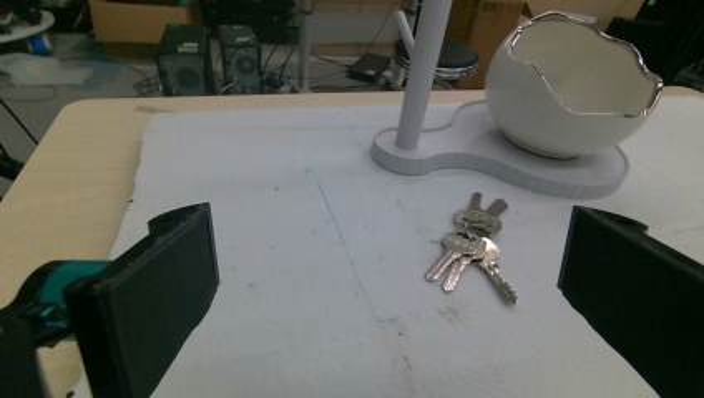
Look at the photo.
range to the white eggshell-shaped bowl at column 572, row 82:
35.8 centimetres.
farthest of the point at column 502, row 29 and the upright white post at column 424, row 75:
The point at column 502, row 29.
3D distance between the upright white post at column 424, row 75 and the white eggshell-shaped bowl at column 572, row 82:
18.6 centimetres.
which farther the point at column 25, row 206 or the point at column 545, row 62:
The point at column 545, row 62.
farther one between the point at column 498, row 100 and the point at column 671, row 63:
The point at column 671, row 63.
